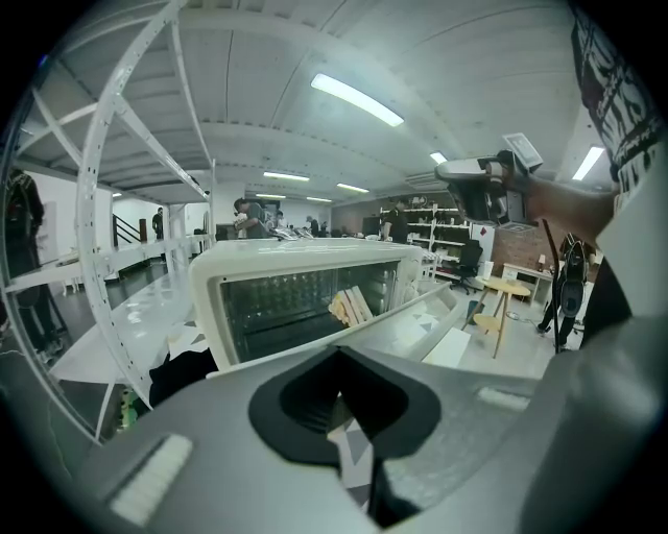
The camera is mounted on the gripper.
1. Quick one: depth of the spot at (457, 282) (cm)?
318
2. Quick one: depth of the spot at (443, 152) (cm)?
238
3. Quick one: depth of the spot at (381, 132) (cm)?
222
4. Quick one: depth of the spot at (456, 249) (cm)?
340
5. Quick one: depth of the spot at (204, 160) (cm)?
116
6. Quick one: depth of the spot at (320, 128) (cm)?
224
